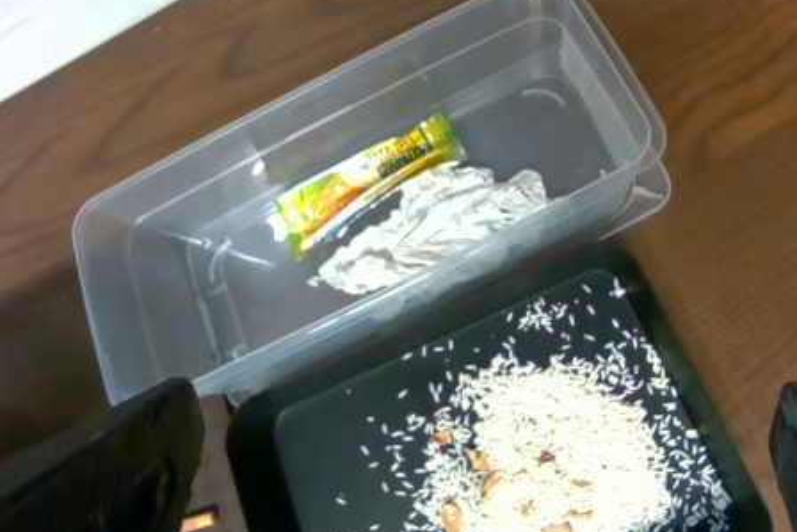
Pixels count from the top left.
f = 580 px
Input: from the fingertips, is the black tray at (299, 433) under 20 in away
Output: Yes.
